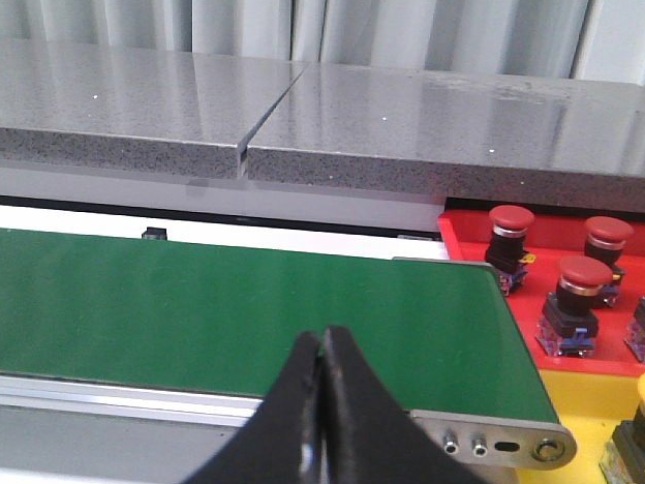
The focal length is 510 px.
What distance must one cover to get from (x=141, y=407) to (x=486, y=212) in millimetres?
409

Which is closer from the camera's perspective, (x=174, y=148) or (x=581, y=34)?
(x=174, y=148)

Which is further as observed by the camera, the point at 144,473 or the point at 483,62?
the point at 483,62

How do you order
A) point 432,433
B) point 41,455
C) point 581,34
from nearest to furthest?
point 432,433, point 41,455, point 581,34

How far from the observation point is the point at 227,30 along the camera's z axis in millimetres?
1131

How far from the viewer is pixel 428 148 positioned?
557 mm

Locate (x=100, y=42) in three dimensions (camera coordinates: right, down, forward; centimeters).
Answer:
(-51.4, -46.2, 117.7)

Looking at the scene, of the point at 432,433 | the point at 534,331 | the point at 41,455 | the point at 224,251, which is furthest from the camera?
the point at 534,331

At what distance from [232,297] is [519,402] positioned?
0.179 metres

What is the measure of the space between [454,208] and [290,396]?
19.47 inches

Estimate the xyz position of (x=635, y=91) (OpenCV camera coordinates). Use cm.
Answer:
(59.1, -28.5, 97.0)

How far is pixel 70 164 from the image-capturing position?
0.556 m

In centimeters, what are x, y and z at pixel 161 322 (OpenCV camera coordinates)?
(-9.6, 4.8, 30.5)

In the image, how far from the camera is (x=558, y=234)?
55.1 centimetres

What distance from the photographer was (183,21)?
1125 mm

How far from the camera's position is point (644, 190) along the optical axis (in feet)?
1.687

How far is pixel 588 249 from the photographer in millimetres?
448

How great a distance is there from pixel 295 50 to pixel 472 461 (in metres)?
1.014

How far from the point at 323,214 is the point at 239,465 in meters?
0.514

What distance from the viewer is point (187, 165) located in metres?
0.541

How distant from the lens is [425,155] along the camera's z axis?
530mm

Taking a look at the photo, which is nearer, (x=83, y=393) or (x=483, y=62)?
(x=83, y=393)

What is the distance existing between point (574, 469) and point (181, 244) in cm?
30.0
